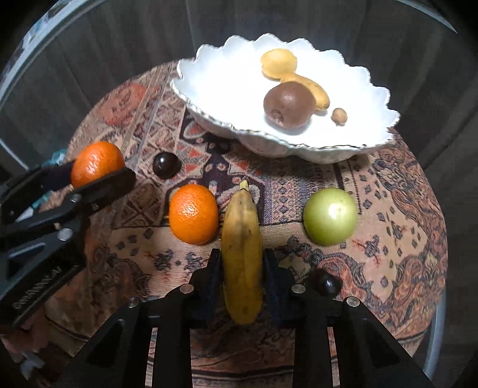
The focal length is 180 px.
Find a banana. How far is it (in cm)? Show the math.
Pixel: (241, 243)
Edge pixels: (221, 252), (262, 251)
Size in pixels = √((262 − 221)² + (252 − 251)²) = 41 px
Actual size ≈ 2.5 cm
Distance from the camera = focal length × actual size ÷ size in pixels = 180 × 2.5 ÷ 41 = 11.0 cm
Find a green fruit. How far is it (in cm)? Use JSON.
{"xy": [331, 212], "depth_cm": 12.5}
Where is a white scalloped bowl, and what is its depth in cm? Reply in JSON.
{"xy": [223, 87], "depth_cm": 22.8}
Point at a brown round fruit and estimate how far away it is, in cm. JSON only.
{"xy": [289, 104], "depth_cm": 16.2}
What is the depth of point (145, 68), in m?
0.357
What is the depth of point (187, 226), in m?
0.126
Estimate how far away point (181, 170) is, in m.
0.188
